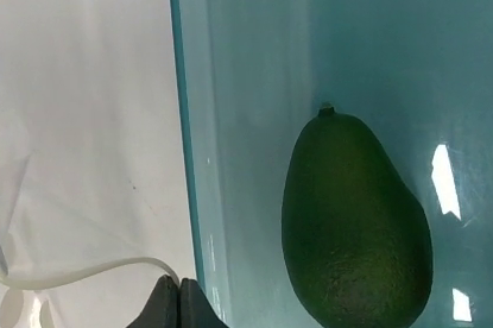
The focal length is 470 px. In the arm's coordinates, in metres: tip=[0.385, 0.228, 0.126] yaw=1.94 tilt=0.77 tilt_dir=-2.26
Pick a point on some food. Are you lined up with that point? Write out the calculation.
Food: pixel (356, 241)
Where the gripper would land if lowered vertically: (273, 223)
Gap right in the image: about 0.048 m
Gap up in the image: about 0.007 m, ignoring height (the point only appears below the landing spot because of the viewpoint)
Image right, in the arm's axes = (cos(yaw), sin(yaw)) = (cos(1.94), sin(1.94)) = (-0.361, 0.933)
Image up, in the arm's axes = (-sin(yaw), cos(yaw)) = (-0.933, -0.361)
Move = gap right * image right + gap up * image up = 0.048 * (-0.361, 0.933) + 0.007 * (-0.933, -0.361) = (-0.024, 0.042) m
Target = tip + move = (0.385, 0.228) + (-0.024, 0.042) = (0.361, 0.270) m
Length of the move = sqrt((-0.024)^2 + 0.042^2) = 0.048 m
Lined up (within 0.02 m)? 0.048 >= 0.02, so no
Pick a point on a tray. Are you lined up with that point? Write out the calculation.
Tray: pixel (275, 45)
Where the gripper would land if lowered vertically: (273, 223)
Gap right in the image: about -0.001 m
Gap up in the image: about 0.089 m
Image right, in the arm's axes = (cos(yaw), sin(yaw)) = (cos(1.94), sin(1.94)) = (-0.361, 0.933)
Image up, in the arm's axes = (-sin(yaw), cos(yaw)) = (-0.933, -0.361)
Move = gap right * image right + gap up * image up = -0.001 * (-0.361, 0.933) + 0.089 * (-0.933, -0.361) = (-0.083, -0.033) m
Target = tip + move = (0.385, 0.228) + (-0.083, -0.033) = (0.302, 0.195) m
Length of the move = sqrt((-0.083)^2 + (-0.033)^2) = 0.089 m
Lined up (within 0.02 m)? 0.089 >= 0.02, so no
